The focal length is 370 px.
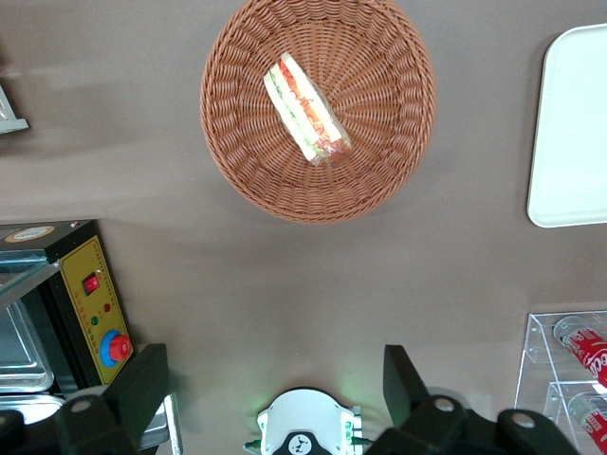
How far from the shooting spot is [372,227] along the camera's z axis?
572 mm

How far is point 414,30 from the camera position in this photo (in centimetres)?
41.8

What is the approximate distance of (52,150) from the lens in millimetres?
549

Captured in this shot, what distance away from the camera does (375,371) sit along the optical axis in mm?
679

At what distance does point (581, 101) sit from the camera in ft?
1.600

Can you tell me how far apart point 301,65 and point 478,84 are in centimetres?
23.7

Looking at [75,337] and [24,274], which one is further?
[75,337]

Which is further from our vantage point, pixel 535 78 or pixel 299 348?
pixel 299 348

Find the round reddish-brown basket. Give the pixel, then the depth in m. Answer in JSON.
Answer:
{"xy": [237, 160], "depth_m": 0.508}

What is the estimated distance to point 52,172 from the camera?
1.846 ft

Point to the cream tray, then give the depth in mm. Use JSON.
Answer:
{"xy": [574, 123], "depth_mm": 498}

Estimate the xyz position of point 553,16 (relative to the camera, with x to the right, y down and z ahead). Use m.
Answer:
(0.306, -0.267, 0.454)

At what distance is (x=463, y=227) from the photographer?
1.850 ft

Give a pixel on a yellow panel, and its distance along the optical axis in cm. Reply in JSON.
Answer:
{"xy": [90, 313], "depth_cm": 56.1}

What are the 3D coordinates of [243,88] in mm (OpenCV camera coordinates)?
(-85, -194, 494)

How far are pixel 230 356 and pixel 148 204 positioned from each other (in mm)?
315

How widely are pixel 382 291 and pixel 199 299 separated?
314 mm

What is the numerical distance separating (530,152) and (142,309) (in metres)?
0.672

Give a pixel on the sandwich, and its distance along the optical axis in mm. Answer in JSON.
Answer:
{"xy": [305, 106], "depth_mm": 419}

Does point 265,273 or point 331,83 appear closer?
point 331,83

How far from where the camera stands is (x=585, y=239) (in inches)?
22.13
